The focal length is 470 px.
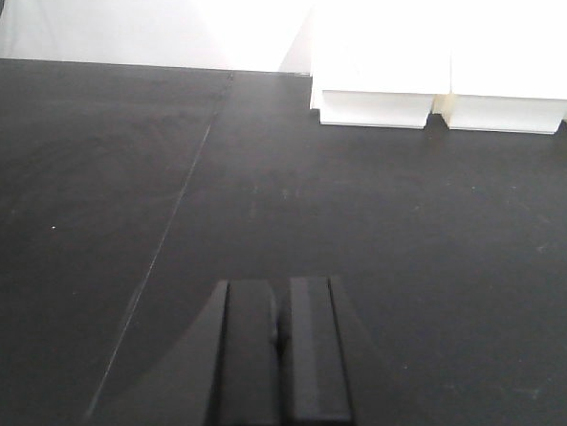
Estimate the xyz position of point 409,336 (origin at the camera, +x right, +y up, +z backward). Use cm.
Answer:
(8.1, -7.9, -30.9)

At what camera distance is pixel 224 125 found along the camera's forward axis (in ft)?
1.855

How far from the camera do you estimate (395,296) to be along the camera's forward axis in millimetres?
338

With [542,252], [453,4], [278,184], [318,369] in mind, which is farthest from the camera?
[453,4]

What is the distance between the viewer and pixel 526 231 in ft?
1.352

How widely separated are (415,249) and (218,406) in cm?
33.0

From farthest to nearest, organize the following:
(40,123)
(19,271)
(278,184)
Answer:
(40,123), (278,184), (19,271)

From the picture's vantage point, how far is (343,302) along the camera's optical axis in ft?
0.336

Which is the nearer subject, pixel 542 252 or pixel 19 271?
pixel 19 271

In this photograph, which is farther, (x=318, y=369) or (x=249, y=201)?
(x=249, y=201)

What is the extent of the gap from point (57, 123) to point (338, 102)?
0.331m

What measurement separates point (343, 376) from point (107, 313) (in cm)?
26.6

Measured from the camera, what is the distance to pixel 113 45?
29.20 inches

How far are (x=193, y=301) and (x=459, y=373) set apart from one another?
0.173m

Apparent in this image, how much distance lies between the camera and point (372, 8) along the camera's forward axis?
68.7cm

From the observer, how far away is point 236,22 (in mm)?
720

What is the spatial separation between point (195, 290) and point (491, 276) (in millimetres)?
220

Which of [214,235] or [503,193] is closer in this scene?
[214,235]

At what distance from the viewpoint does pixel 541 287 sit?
1.167 ft

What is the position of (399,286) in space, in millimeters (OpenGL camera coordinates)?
(84, -53, -347)

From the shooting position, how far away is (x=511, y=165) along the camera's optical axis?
1.670 ft

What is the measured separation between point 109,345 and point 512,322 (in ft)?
0.860

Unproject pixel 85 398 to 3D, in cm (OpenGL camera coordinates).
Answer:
(-10.8, -10.1, -26.2)
